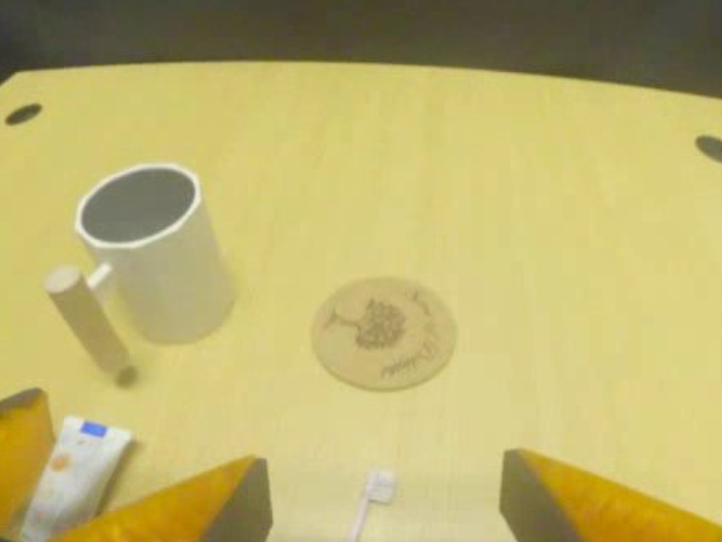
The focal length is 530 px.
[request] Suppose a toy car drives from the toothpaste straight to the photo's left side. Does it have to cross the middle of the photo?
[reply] no
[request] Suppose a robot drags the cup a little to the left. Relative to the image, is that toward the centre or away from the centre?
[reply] away from the centre
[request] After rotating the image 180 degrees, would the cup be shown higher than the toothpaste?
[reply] no
